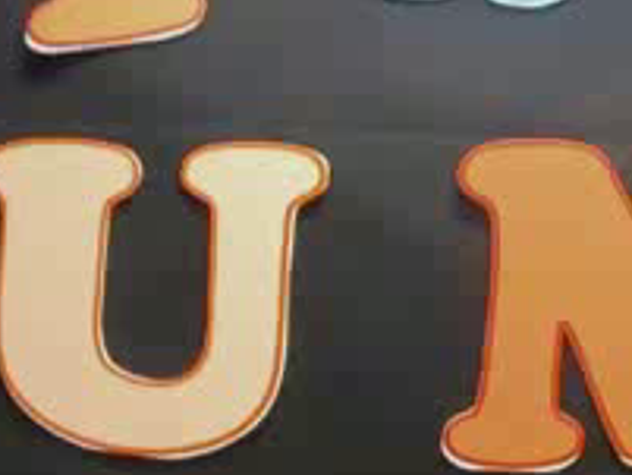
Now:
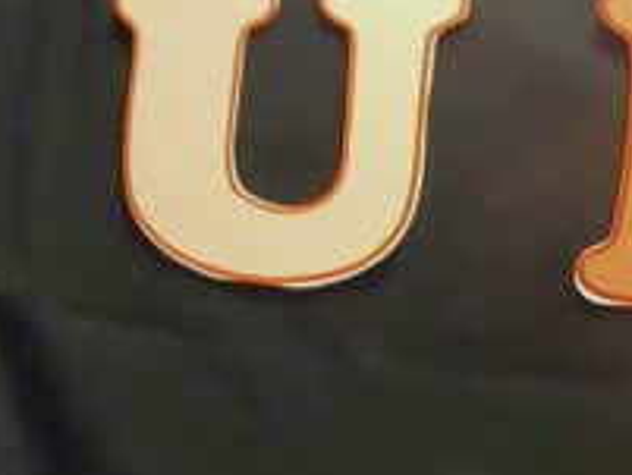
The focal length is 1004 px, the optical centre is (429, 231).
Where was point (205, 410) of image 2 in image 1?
out of view
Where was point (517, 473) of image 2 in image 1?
out of view
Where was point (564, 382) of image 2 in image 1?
out of view
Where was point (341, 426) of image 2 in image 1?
out of view
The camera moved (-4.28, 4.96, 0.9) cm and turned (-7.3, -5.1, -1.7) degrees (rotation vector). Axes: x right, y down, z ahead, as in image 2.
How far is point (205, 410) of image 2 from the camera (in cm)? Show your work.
In image 1: out of view, so can't triangulate
Depth ~ 84.9 cm
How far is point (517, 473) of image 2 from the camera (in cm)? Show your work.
In image 1: out of view, so can't triangulate
Depth ~ 81.7 cm
